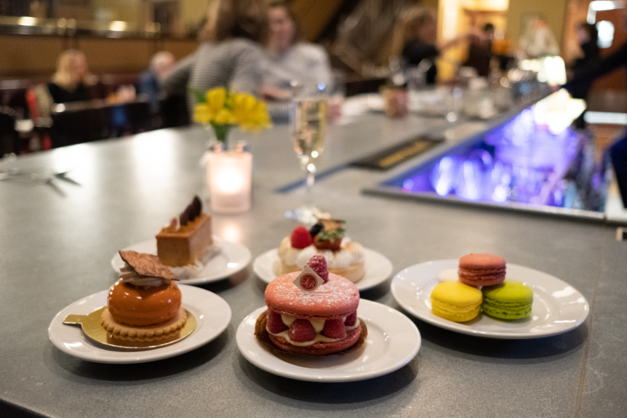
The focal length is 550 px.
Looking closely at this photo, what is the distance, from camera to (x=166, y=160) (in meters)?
1.92

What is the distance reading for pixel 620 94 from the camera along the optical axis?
549 cm

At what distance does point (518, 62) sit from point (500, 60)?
0.38m

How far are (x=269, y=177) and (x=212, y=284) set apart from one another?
81 cm

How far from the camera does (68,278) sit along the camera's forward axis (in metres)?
0.95

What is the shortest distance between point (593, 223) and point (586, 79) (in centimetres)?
160

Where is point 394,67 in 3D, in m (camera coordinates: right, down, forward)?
(0.51, -0.90, 3.47)

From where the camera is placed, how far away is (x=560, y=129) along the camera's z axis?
310cm

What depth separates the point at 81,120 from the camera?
2463 millimetres

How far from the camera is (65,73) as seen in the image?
5262 millimetres

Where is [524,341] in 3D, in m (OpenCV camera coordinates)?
(0.29, 0.19, 0.76)

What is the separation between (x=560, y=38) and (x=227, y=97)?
10.5m

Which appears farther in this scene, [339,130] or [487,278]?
[339,130]

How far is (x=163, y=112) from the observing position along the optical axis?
3105 millimetres

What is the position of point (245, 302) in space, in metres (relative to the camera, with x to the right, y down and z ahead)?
(-0.11, 0.15, 0.88)

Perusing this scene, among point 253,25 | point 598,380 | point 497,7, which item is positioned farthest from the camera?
point 497,7

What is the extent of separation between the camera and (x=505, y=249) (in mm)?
1133

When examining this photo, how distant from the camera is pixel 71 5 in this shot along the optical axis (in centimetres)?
684

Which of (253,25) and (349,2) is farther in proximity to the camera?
(349,2)

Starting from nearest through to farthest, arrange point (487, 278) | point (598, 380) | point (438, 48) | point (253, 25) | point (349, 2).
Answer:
point (598, 380), point (487, 278), point (253, 25), point (438, 48), point (349, 2)

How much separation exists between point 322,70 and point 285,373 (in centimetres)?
309

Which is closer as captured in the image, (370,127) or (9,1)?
(370,127)

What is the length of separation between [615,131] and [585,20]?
641 cm
